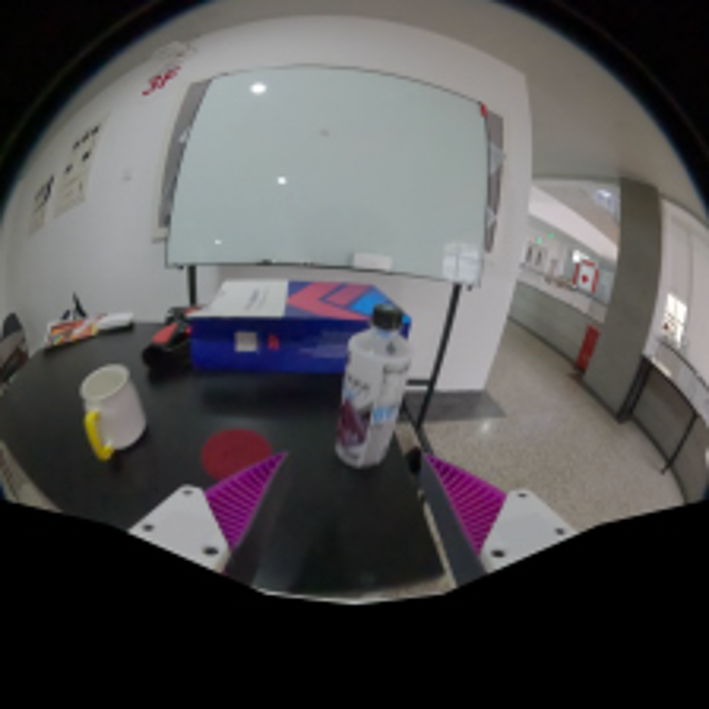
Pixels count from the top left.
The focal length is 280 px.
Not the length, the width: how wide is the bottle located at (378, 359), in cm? 5.8 centimeters
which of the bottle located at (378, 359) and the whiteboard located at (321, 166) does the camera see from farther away the whiteboard
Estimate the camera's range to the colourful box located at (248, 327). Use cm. 45.9 centimeters
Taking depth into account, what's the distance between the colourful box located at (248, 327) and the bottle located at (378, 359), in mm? 294 millimeters
